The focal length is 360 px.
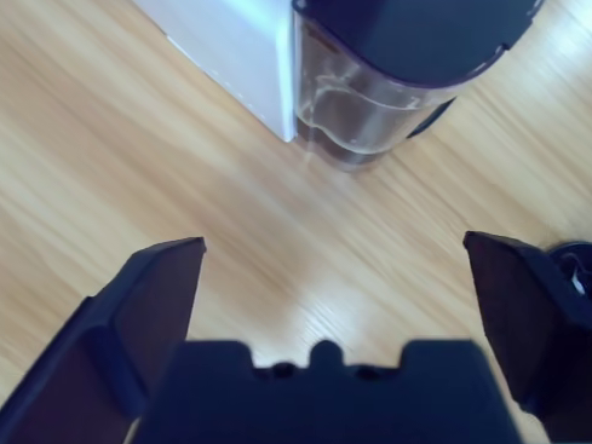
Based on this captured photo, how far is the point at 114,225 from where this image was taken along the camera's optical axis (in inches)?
11.66

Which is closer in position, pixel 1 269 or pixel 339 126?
pixel 339 126

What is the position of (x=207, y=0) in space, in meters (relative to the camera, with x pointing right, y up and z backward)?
(-0.041, 0.104, -0.184)

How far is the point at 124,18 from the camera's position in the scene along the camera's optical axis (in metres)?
0.31

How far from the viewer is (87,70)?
1.001 ft

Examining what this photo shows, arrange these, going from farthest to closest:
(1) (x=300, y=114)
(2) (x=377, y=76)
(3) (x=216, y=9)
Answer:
(1) (x=300, y=114), (3) (x=216, y=9), (2) (x=377, y=76)

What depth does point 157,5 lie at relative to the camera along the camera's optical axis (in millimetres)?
260

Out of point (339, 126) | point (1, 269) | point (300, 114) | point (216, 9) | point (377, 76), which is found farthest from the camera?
point (1, 269)

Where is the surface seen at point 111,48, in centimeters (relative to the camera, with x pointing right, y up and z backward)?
(-14.3, 13.5, -30.7)

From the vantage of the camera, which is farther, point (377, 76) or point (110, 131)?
point (110, 131)

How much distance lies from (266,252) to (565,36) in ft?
1.07

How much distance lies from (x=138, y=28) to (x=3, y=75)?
0.364ft

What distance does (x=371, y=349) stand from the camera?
0.29 m

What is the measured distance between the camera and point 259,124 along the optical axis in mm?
305

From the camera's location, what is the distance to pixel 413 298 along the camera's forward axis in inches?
11.66

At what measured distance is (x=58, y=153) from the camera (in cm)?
30.0

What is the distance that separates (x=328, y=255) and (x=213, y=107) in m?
0.15

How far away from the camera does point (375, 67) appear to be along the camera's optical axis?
13.5 centimetres

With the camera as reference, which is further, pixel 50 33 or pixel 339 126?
pixel 50 33

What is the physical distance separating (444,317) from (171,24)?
307mm

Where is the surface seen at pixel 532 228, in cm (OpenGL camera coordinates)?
(20.8, -0.5, -30.2)

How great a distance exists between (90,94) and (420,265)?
0.980 feet

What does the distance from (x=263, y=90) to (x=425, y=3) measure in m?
0.11
